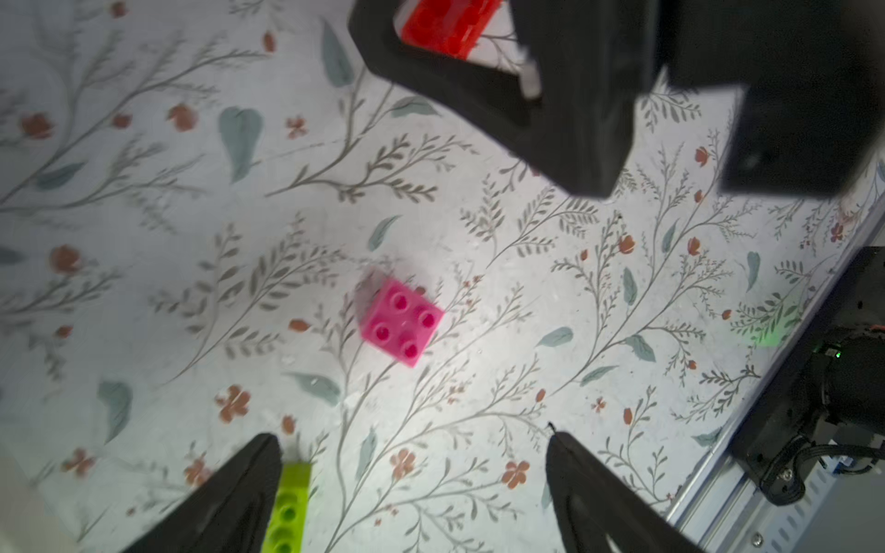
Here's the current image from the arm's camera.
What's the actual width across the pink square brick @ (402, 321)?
roughly 0.035m
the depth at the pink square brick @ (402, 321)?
roughly 0.153m
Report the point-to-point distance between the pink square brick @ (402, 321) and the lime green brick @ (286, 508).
roughly 0.094m
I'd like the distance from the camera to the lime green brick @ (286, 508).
roughly 0.141m
